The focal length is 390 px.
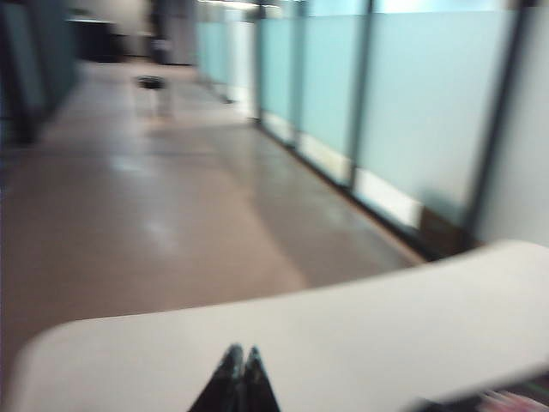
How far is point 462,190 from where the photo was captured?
1597 millimetres

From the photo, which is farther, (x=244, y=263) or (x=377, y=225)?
(x=377, y=225)

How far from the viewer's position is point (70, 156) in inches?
105.31

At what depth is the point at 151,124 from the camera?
355.4 centimetres

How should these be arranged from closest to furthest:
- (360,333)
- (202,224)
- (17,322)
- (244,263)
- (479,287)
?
(360,333)
(479,287)
(17,322)
(244,263)
(202,224)

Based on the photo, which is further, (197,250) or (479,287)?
(197,250)

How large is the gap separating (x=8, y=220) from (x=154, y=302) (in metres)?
0.982

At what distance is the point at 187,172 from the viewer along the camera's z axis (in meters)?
2.587

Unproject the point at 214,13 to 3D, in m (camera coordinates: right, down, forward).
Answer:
(-0.751, -2.176, 4.395)

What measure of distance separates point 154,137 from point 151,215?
4.636 ft

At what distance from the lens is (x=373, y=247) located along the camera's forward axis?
6.189 feet

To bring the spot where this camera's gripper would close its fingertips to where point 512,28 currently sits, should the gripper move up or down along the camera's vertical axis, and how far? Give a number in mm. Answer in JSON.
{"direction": "up", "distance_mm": 637}

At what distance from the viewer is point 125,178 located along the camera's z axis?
2.412 m

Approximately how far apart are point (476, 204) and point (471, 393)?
1.347m

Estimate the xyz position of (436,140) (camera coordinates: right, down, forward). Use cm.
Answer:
(66.6, -28.8, 168.6)

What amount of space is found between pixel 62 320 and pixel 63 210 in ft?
2.811

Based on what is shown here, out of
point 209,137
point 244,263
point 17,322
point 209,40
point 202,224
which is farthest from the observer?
point 209,40

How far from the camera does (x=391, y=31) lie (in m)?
1.840

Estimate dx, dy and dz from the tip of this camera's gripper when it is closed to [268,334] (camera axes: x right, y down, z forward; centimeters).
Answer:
(-0.5, 9.1, 30.0)

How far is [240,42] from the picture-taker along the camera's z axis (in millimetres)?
3749

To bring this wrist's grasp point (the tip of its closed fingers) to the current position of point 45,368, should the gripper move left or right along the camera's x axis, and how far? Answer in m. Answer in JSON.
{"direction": "left", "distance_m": 0.190}

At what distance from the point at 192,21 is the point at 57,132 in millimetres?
2817

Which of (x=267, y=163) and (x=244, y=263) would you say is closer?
(x=244, y=263)

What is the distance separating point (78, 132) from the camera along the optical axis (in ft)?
10.349

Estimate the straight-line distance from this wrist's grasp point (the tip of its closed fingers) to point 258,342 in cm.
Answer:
30.3

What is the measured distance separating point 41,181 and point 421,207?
2.100 metres

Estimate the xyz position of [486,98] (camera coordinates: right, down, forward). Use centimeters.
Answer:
(75.0, -39.8, 143.3)
